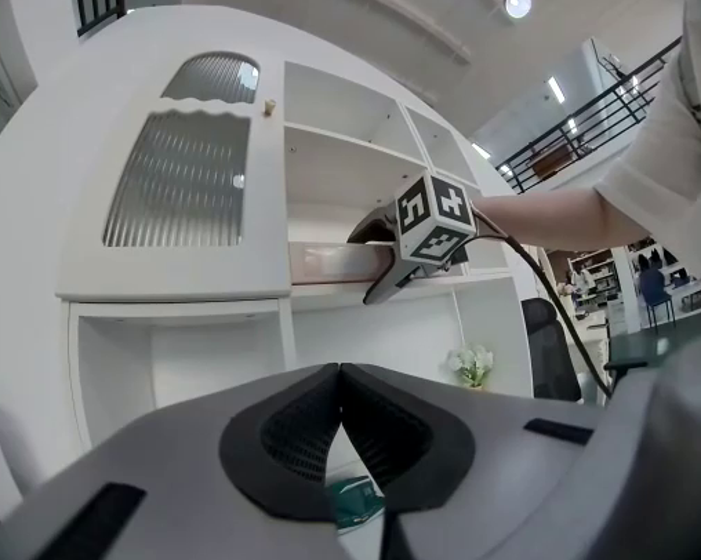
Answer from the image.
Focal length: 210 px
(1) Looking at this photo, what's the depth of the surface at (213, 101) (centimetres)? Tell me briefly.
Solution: In this image, the depth of the surface at (213, 101) is roughly 23.3 centimetres.
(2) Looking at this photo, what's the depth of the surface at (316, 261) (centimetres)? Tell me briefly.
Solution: In this image, the depth of the surface at (316, 261) is roughly 27.1 centimetres.
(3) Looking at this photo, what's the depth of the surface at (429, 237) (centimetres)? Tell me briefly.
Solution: In this image, the depth of the surface at (429, 237) is roughly 20.4 centimetres.
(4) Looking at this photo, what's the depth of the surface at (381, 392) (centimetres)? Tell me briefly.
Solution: In this image, the depth of the surface at (381, 392) is roughly 8.0 centimetres.
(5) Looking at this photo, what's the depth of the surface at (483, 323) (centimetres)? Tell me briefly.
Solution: In this image, the depth of the surface at (483, 323) is roughly 65.7 centimetres.
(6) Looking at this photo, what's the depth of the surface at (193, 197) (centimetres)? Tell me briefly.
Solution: In this image, the depth of the surface at (193, 197) is roughly 20.6 centimetres.
